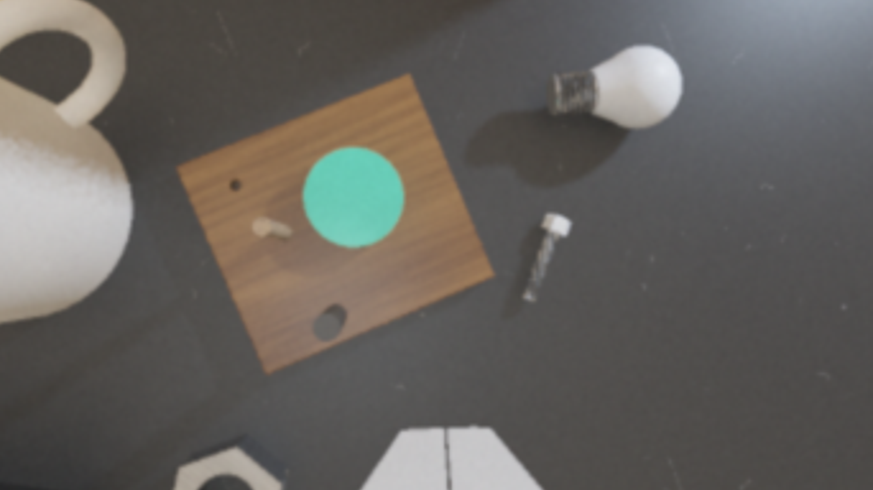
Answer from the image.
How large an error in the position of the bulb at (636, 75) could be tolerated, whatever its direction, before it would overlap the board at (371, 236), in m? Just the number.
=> 0.05
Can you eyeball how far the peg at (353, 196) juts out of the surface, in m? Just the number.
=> 0.01
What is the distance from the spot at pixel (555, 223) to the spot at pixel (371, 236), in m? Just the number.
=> 0.08
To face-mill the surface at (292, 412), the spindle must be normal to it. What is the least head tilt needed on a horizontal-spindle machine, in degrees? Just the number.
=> 90
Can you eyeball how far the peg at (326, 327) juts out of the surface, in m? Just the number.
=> 0.05
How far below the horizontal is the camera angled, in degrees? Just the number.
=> 85
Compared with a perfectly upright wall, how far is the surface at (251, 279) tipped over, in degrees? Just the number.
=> 90
